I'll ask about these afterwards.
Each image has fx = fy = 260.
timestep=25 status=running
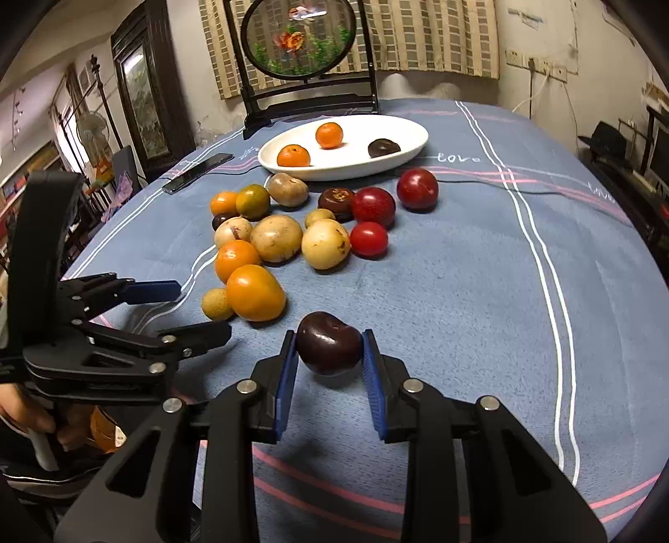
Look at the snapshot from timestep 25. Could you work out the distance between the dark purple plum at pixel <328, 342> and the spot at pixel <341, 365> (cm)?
1.2 cm
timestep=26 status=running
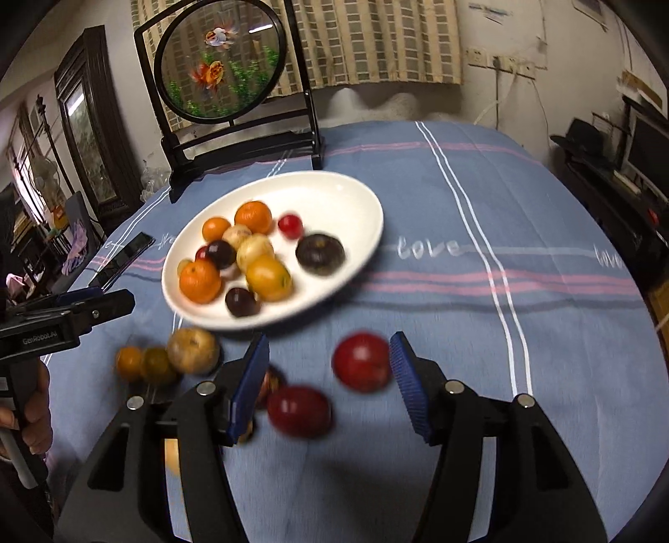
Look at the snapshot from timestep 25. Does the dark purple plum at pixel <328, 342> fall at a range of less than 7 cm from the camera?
no
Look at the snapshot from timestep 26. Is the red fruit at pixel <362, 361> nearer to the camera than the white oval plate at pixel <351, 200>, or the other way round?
the red fruit
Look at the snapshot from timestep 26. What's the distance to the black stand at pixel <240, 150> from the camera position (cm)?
48.0 cm
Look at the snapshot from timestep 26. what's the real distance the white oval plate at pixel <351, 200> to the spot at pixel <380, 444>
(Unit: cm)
24.8 cm
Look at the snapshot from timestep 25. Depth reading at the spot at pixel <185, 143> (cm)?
133.8 cm
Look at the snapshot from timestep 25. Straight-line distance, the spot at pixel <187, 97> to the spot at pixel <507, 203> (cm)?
189.3 cm
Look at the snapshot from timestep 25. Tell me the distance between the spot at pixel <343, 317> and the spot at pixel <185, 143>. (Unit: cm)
175.0 cm
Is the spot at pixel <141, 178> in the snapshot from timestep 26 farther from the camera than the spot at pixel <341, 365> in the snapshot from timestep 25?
yes
